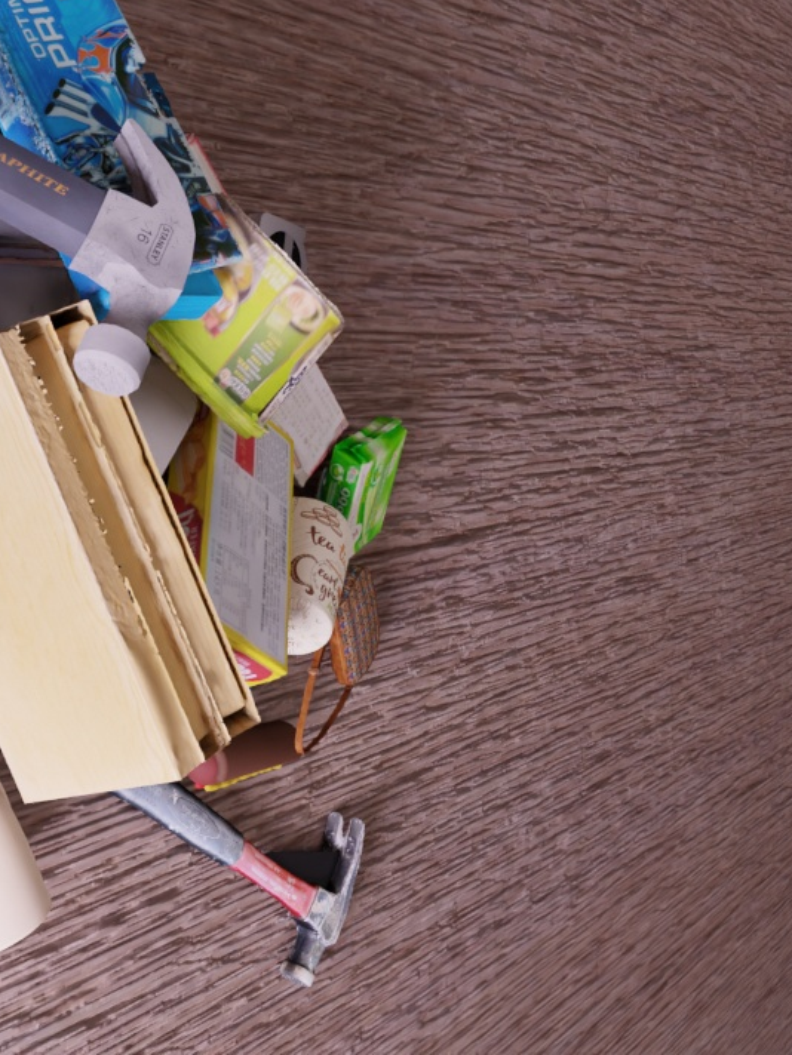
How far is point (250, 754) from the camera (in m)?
0.990
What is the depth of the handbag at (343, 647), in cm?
107.7
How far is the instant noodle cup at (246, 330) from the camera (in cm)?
86.0
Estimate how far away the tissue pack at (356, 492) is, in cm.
110.1
